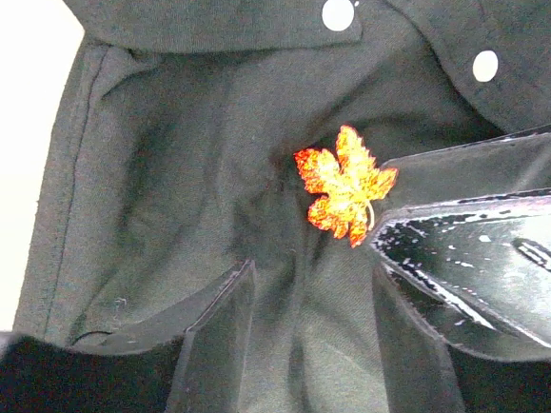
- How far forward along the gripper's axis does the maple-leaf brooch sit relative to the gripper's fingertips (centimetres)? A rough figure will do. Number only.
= 3
